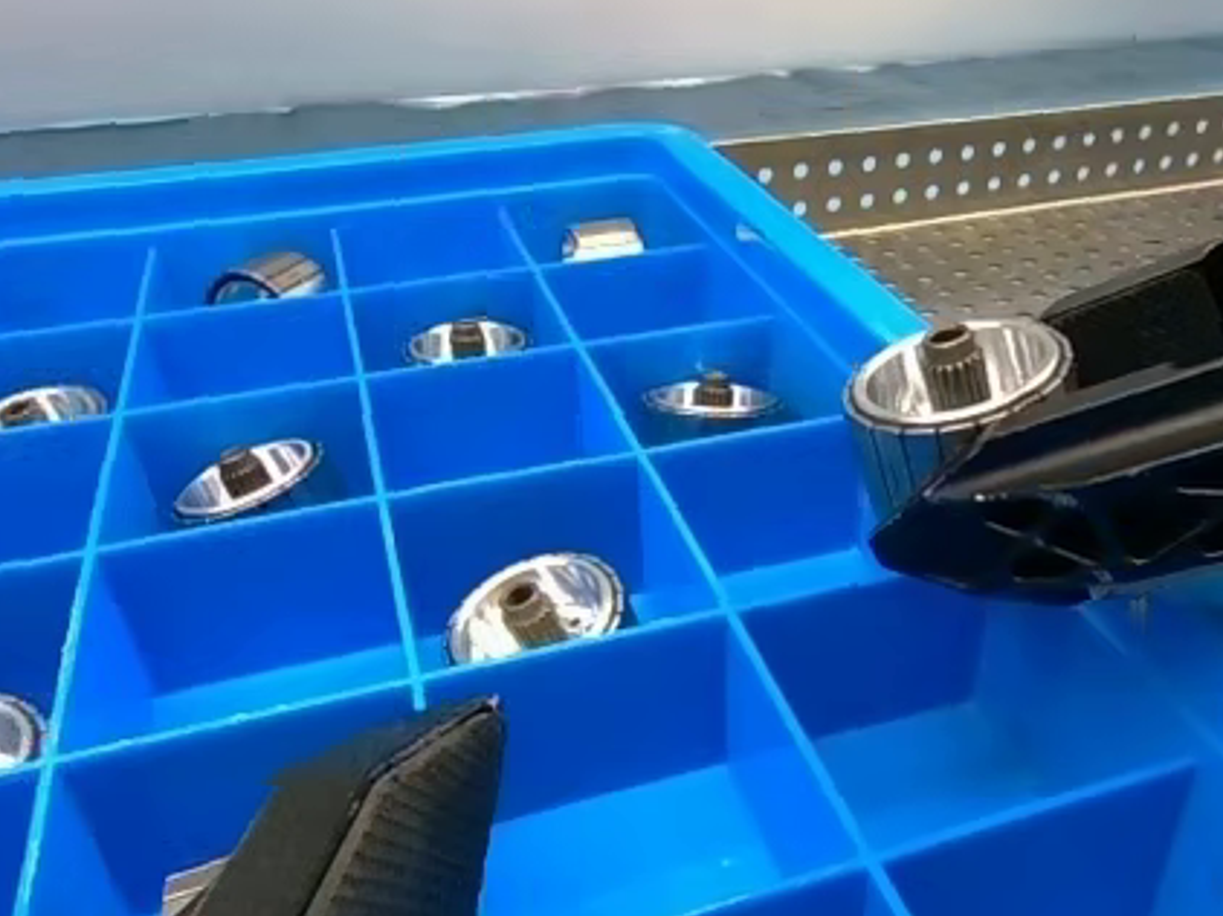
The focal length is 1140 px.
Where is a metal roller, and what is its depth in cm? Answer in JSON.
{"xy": [923, 395], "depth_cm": 17.7}
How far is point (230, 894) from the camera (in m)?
0.068
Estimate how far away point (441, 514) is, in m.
0.226
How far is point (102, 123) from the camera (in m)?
0.564
